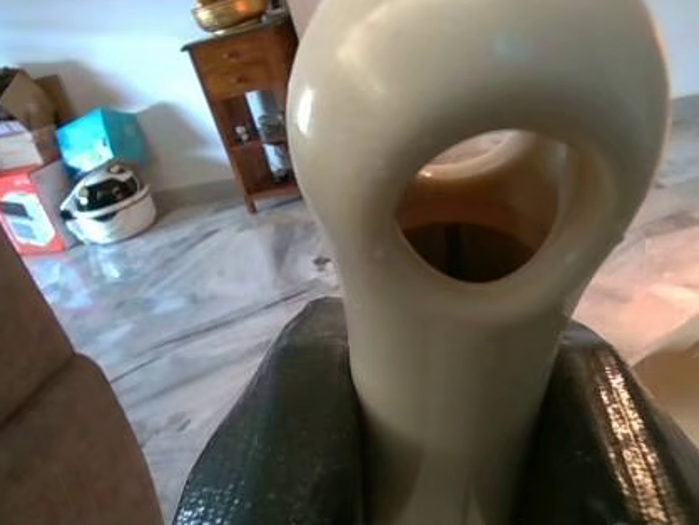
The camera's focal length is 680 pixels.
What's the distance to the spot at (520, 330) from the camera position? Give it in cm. Approx. 6.1 centimeters.
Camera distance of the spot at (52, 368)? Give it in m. Approx. 0.940 meters.
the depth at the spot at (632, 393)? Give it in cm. Approx. 7.1 centimeters.
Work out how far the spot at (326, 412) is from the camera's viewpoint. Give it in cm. Approx. 6.8 centimeters.
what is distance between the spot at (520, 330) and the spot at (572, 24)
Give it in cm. Approx. 3.2 centimeters.
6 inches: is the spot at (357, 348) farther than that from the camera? No.
